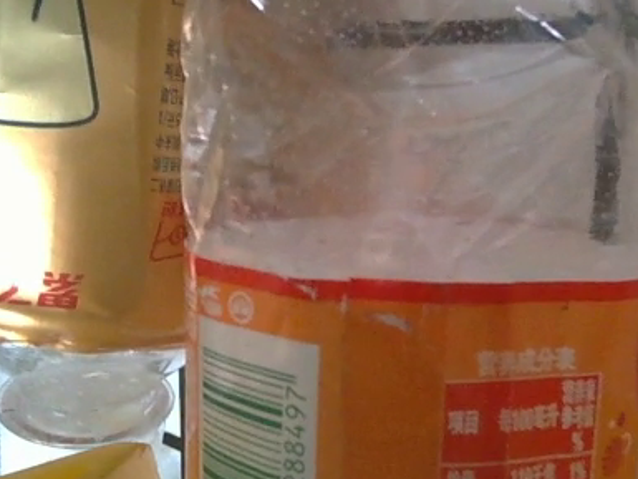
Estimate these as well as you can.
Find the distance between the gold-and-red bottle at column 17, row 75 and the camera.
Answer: 8.4 centimetres
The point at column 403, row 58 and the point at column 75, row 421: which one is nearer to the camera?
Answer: the point at column 403, row 58
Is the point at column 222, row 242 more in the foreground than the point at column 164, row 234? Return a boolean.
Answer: true
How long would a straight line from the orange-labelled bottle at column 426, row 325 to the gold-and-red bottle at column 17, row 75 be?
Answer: 6.0 centimetres
